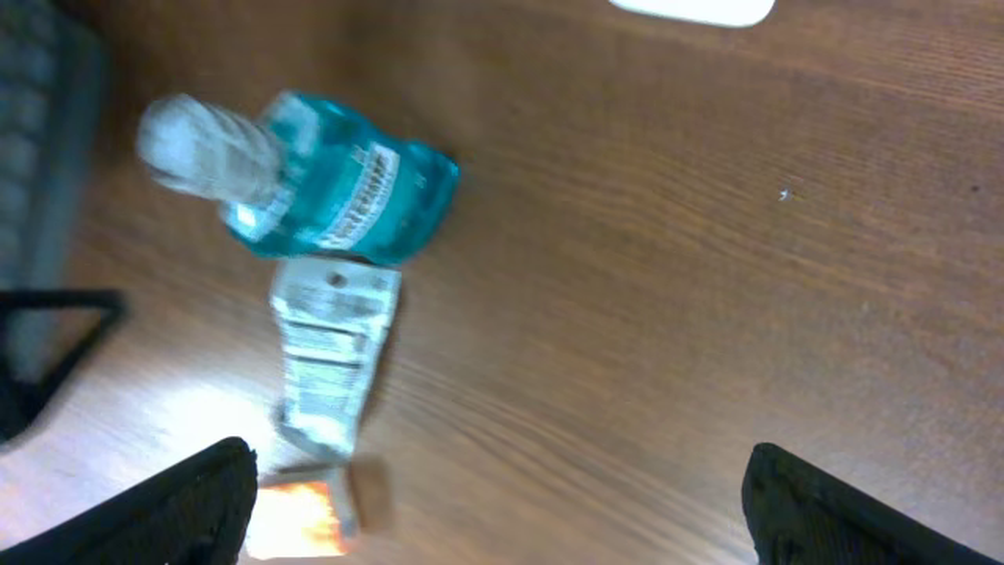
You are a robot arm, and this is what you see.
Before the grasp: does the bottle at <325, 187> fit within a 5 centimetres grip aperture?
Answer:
no
